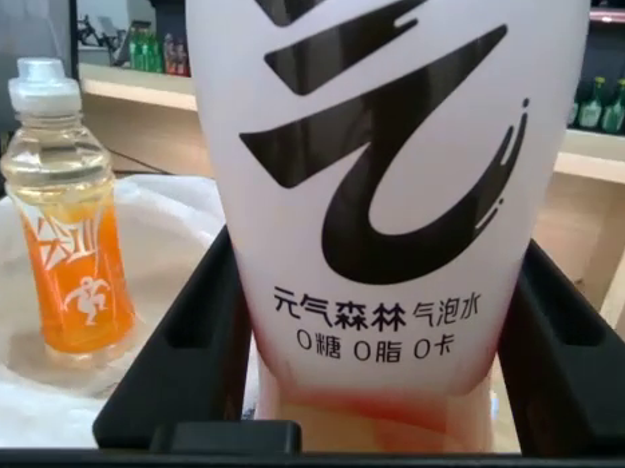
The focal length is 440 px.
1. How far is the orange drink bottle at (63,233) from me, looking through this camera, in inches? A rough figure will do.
13in.
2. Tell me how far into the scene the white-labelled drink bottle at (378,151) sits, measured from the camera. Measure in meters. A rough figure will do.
0.06m.
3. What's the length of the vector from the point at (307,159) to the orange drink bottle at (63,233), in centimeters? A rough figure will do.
31cm.
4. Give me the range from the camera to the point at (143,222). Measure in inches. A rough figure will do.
18in.
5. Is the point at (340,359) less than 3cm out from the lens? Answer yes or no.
No.
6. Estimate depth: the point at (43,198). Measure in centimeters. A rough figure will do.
31cm.
